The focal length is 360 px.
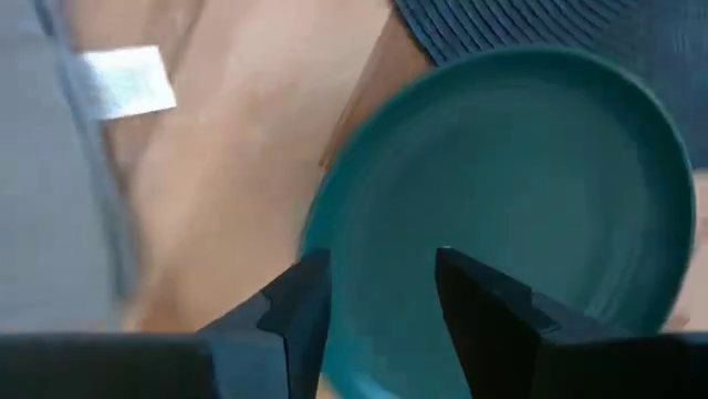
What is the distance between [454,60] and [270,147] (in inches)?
3.48

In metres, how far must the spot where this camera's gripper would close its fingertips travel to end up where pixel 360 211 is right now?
0.054

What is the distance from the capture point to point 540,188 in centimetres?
17.5

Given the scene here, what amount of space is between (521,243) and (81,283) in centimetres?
20.0

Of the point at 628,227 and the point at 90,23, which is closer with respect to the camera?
the point at 90,23

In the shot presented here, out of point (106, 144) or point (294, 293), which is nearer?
point (294, 293)

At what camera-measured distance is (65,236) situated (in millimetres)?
141

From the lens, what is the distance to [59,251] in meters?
0.141

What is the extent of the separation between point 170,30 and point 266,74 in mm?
39

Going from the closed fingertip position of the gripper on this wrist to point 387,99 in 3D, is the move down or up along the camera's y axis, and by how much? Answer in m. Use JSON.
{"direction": "up", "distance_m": 0.064}

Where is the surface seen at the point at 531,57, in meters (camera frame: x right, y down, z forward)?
(0.076, -0.063, 0.154)

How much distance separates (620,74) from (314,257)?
156 mm

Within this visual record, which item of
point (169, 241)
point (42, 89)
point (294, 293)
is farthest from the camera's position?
point (169, 241)

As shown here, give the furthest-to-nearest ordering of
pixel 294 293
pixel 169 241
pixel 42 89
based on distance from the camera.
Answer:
pixel 169 241, pixel 42 89, pixel 294 293

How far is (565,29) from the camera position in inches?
6.67

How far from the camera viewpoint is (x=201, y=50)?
14.3 cm

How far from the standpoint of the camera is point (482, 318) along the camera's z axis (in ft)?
0.249

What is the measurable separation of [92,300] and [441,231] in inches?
6.12

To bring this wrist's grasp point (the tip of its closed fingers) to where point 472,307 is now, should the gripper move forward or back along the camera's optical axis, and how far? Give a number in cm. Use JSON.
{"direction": "back", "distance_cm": 2.9}

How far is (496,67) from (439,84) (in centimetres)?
2.6

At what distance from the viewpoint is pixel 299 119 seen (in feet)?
0.511

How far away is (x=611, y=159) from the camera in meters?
0.172

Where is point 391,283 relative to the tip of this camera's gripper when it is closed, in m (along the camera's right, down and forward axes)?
(0.006, 0.020, 0.063)

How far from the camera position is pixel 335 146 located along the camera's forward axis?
16.1 cm

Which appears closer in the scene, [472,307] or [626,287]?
[472,307]

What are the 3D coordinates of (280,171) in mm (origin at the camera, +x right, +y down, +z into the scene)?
(-34, -14, 159)

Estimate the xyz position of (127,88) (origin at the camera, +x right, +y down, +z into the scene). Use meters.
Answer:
(-0.091, -0.045, 0.141)
